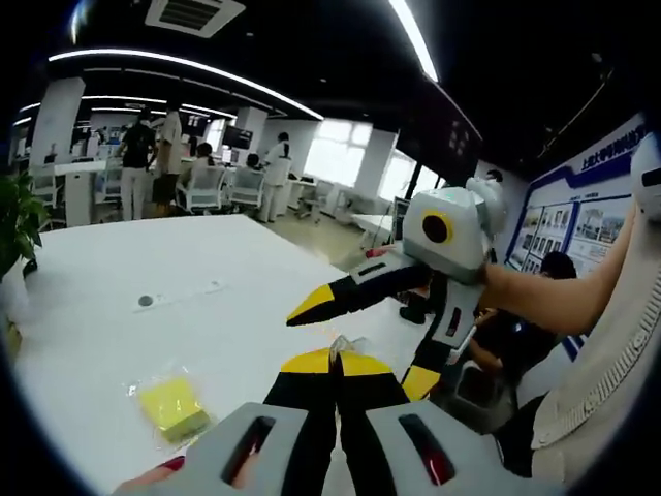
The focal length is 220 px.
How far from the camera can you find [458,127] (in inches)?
29.78

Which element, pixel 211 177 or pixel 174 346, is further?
pixel 211 177

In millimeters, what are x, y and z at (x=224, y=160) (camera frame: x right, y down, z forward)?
(-1900, -1513, 3219)

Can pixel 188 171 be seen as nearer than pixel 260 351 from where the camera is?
No

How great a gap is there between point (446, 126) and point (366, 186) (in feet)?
14.730

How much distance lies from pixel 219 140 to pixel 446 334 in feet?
23.076

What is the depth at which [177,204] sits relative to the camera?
2.233m

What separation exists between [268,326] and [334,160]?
5.500 meters

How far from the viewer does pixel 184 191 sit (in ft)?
6.988

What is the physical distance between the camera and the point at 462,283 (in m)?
0.159

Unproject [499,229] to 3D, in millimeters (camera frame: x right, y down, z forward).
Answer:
(135, -15, 142)

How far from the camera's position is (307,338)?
475 millimetres

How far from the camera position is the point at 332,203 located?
527.1cm

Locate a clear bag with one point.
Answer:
(340, 345)

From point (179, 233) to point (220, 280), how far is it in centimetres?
38.8

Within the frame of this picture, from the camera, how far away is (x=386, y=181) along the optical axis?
4.856m

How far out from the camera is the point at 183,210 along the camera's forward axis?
84.72 inches
